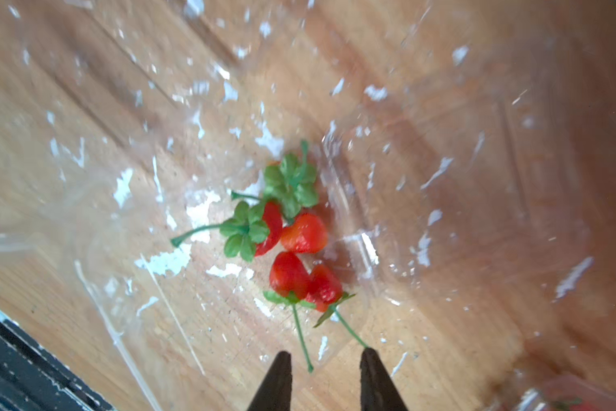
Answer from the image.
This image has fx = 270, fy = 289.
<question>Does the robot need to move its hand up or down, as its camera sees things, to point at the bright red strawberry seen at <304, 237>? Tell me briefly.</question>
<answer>Go up.</answer>
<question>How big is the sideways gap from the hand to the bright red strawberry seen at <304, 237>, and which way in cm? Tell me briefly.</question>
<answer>Close to 1.3 centimetres to the left.</answer>
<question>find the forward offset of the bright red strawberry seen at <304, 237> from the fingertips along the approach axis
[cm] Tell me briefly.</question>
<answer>Around 5.6 centimetres forward.</answer>
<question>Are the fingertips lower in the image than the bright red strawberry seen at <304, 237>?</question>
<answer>Yes.</answer>
